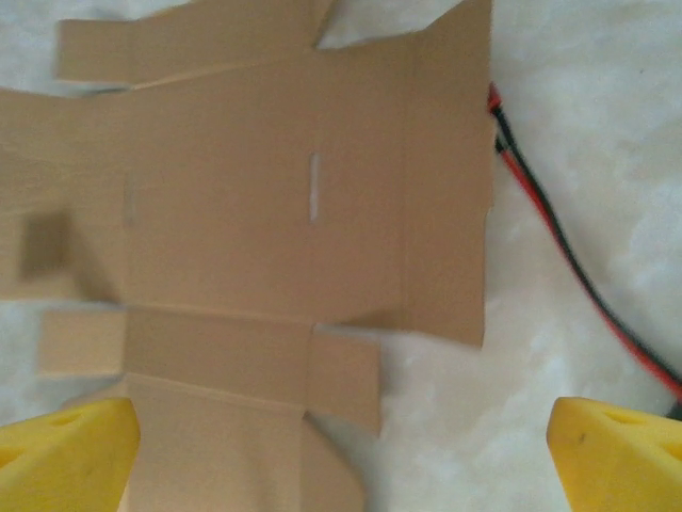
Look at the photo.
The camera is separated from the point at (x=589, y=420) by 7.9 cm.
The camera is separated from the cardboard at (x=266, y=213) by 24.6 cm.
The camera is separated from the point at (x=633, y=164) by 17.2 cm.
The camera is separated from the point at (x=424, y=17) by 20.8 cm.
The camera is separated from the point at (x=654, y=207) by 16.9 cm.
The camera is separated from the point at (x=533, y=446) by 18.8 cm.
